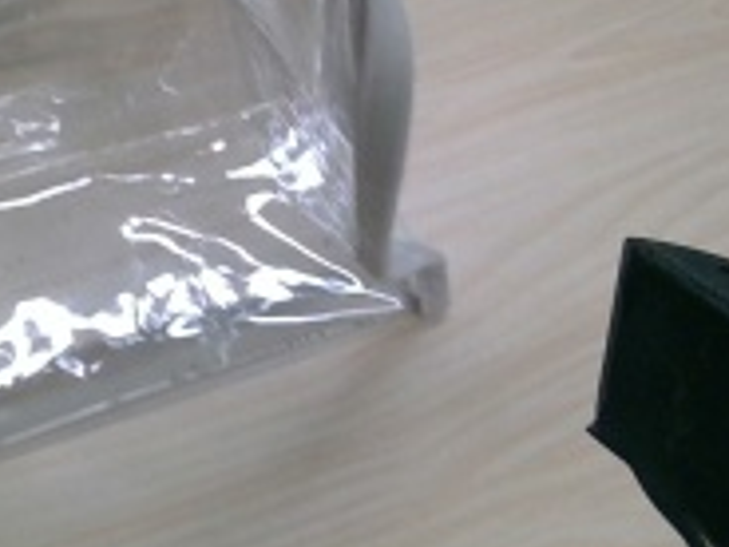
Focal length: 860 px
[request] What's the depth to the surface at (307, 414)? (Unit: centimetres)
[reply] around 28.4 centimeters
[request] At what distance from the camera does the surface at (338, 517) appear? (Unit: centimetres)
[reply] around 27.2 centimeters
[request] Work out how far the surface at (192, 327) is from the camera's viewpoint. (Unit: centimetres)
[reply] around 28.8 centimeters
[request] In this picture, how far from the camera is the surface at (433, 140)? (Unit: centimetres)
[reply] around 34.3 centimeters
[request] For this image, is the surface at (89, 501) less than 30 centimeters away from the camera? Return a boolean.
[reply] true
